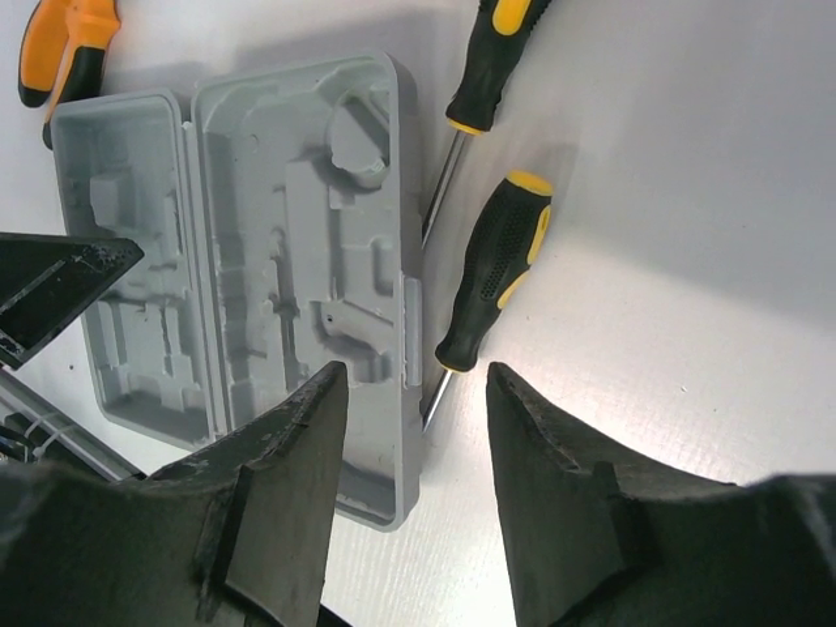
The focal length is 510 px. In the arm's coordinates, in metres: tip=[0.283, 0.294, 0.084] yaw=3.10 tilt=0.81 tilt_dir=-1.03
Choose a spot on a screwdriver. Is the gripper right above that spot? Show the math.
Screwdriver: pixel (510, 231)
Spot straight below the gripper: (488, 326)
Offset right in the image ≈ 0.010 m
Offset up in the image ≈ 0.037 m
Image right, in the arm's axes = (cos(yaw), sin(yaw)) = (cos(3.10), sin(3.10)) = (-0.999, 0.042)
Image up, in the arm's axes = (-sin(yaw), cos(yaw)) = (-0.042, -0.999)
Move = offset right * image right + offset up * image up = 0.010 * (-0.999, 0.042) + 0.037 * (-0.042, -0.999) = (-0.012, -0.037) m
Goal = tip + move = (0.283, 0.294) + (-0.012, -0.037) = (0.271, 0.257) m
Distance to move = sqrt((-0.012)^2 + (-0.037)^2) = 0.039 m
Lined up (within 0.02 m)? 0.039 >= 0.02, so no
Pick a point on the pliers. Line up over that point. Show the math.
Pliers: pixel (76, 29)
Spot straight below the gripper: (488, 326)
Offset right in the image ≈ -0.246 m
Offset up in the image ≈ 0.135 m
Image right, in the arm's axes = (cos(yaw), sin(yaw)) = (cos(3.10), sin(3.10)) = (-0.999, 0.042)
Image up, in the arm's axes = (-sin(yaw), cos(yaw)) = (-0.042, -0.999)
Move = offset right * image right + offset up * image up = -0.246 * (-0.999, 0.042) + 0.135 * (-0.042, -0.999) = (0.240, -0.145) m
Goal = tip + move = (0.283, 0.294) + (0.240, -0.145) = (0.523, 0.149) m
Distance to move = sqrt(0.240^2 + (-0.145)^2) = 0.280 m
Lined up before the move (within 0.02 m)? 0.280 >= 0.02, so no
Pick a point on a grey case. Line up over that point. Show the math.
Grey case: pixel (268, 208)
Spot straight below the gripper: (488, 326)
Offset right in the image ≈ -0.124 m
Offset up in the image ≈ 0.041 m
Image right, in the arm's axes = (cos(yaw), sin(yaw)) = (cos(3.10), sin(3.10)) = (-0.999, 0.042)
Image up, in the arm's axes = (-sin(yaw), cos(yaw)) = (-0.042, -0.999)
Move = offset right * image right + offset up * image up = -0.124 * (-0.999, 0.042) + 0.041 * (-0.042, -0.999) = (0.122, -0.046) m
Goal = tip + move = (0.283, 0.294) + (0.122, -0.046) = (0.405, 0.248) m
Distance to move = sqrt(0.122^2 + (-0.046)^2) = 0.130 m
Lined up before the move (within 0.02 m)? 0.130 >= 0.02, so no
